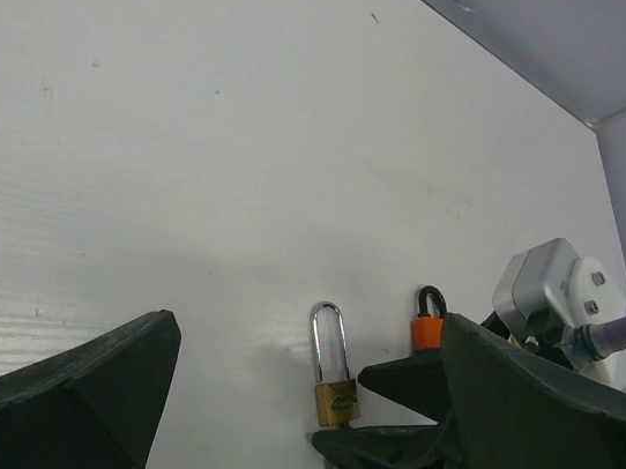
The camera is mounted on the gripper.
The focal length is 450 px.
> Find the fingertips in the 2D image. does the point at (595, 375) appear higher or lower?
lower
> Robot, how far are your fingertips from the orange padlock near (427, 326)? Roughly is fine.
23 cm
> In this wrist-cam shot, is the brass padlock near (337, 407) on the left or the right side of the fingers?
right
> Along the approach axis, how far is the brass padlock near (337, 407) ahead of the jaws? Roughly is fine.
3 cm
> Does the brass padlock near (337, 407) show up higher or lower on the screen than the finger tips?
lower
